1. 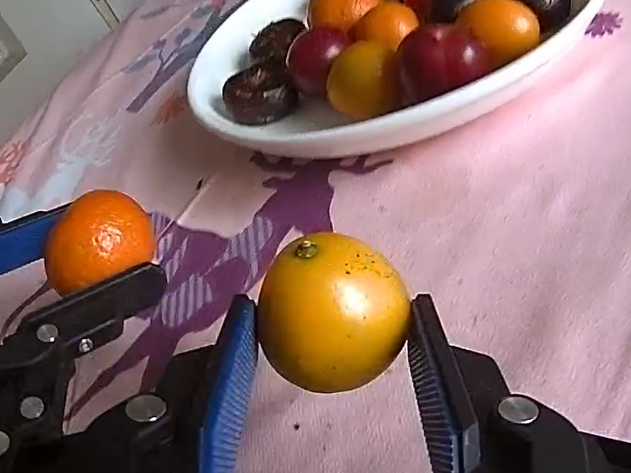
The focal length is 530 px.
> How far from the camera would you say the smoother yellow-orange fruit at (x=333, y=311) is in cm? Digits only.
10.8
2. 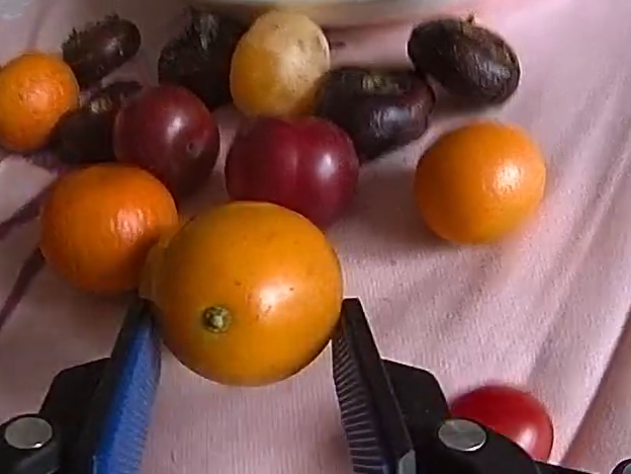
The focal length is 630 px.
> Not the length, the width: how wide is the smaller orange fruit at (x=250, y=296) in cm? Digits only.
3.4
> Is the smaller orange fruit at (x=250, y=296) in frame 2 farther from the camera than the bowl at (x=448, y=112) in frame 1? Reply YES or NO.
NO.
